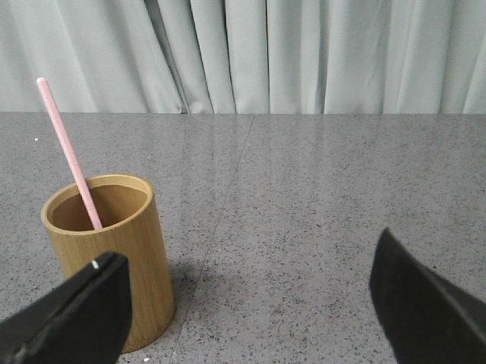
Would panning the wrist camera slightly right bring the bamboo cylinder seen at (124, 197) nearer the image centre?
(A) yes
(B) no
B
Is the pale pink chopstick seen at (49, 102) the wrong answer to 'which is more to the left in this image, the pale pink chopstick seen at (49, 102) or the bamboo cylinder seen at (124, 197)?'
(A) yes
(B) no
B
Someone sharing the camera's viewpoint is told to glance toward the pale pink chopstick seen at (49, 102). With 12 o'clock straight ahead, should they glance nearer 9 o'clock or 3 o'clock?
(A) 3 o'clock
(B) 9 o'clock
B
